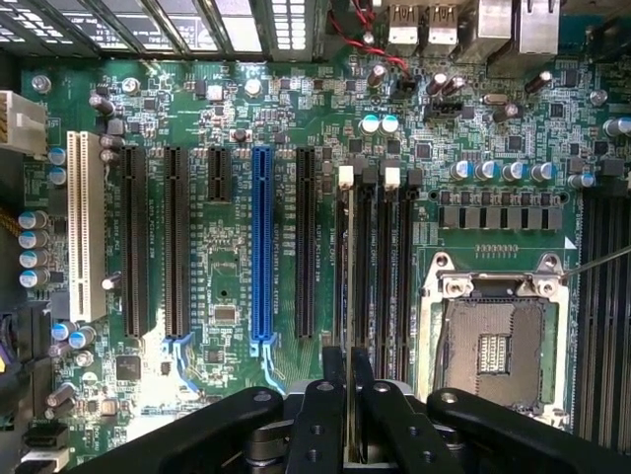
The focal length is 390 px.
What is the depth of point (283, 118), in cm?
18.7
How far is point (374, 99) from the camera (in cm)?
18.7
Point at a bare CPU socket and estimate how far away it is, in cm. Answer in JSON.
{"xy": [493, 346], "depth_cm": 19.4}
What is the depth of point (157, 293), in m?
0.188
